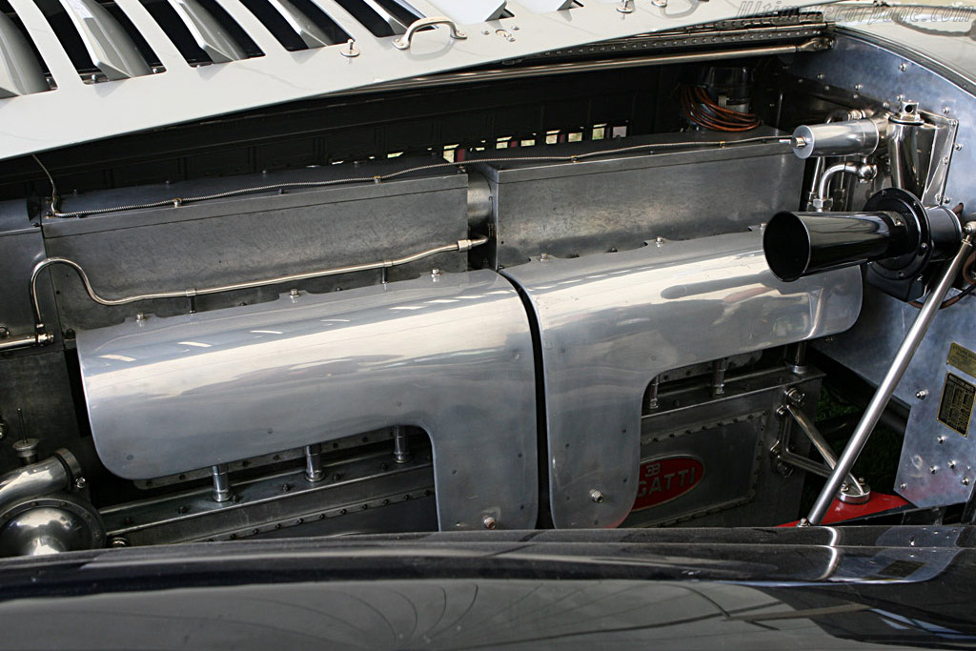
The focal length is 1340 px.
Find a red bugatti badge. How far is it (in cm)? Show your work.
Pixel: (666, 480)
Edge pixels: (634, 501), (701, 462)
Span in pixels = sqrt((701 - 634)^2 + (501 - 462)^2) = 78 px
Real span ≈ 9.7 cm
Distance = focal length * real span / span in pixels = 1340 * 9.7 / 78 = 166.6 cm
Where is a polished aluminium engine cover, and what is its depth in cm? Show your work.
Pixel: (331, 388)
Edge pixels: (85, 379), (534, 392)
Span in pixels = sqrt((534 - 85)^2 + (392 - 379)^2) = 449 px
Real span ≈ 46.5 cm
Distance = focal length * real span / span in pixels = 1340 * 46.5 / 449 = 138.8 cm
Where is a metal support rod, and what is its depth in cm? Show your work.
Pixel: (820, 443)
Edge pixels: (787, 404), (862, 494)
Span in pixels = sqrt((862 - 787)^2 + (494 - 404)^2) = 117 px
Real span ≈ 14.5 cm
Distance = focal length * real span / span in pixels = 1340 * 14.5 / 117 = 166.1 cm
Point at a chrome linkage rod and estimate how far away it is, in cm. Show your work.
Pixel: (203, 291)
Edge pixels: (0, 341), (484, 240)
Span in pixels = sqrt((484 - 0)^2 + (341 - 240)^2) = 494 px
Real span ≈ 51.0 cm
Distance = focal length * real span / span in pixels = 1340 * 51.0 / 494 = 138.3 cm
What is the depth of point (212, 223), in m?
1.417
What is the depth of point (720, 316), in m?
1.534
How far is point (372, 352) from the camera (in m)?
1.387
